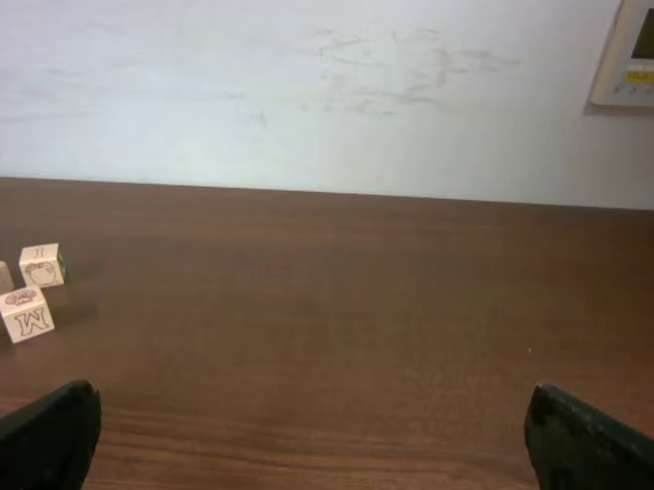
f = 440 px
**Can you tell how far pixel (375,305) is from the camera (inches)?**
16.2 in.

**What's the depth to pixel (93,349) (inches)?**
13.3 in.

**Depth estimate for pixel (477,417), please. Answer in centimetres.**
30.8 cm.

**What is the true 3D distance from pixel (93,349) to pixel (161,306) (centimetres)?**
6.7 cm.

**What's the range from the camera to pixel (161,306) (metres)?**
0.389 m.

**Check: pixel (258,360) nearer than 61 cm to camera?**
Yep.

